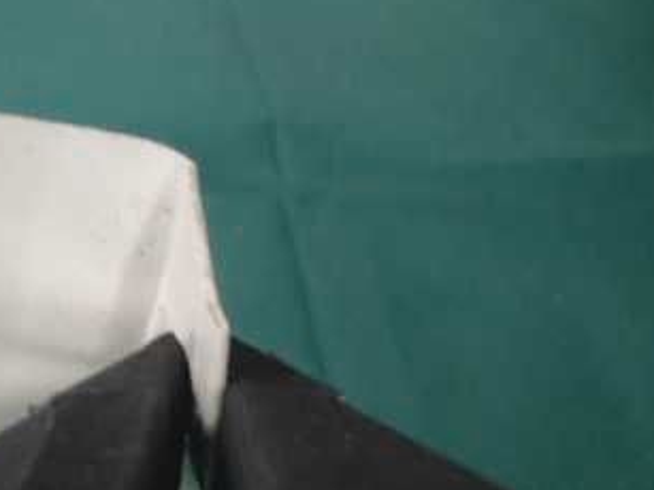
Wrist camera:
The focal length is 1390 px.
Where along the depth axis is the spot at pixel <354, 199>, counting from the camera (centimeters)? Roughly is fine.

Roughly 40 centimeters.

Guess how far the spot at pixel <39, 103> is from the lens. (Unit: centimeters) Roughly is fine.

Roughly 42 centimeters.

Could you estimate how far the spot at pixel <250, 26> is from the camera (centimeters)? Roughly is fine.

Roughly 46 centimeters.

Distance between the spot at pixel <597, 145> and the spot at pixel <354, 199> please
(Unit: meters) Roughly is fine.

Roughly 0.08 meters.

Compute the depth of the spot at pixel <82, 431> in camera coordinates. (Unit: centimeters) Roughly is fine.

Roughly 11 centimeters.

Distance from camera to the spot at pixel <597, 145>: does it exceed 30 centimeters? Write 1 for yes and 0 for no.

1

